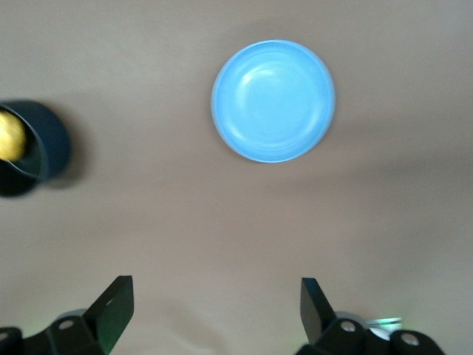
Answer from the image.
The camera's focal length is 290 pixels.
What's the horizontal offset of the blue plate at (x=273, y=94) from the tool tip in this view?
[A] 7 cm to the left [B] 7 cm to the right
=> B
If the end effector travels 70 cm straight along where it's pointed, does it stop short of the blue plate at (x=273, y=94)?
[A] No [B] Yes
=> A
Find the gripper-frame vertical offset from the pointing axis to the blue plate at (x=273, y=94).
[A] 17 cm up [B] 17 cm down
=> A
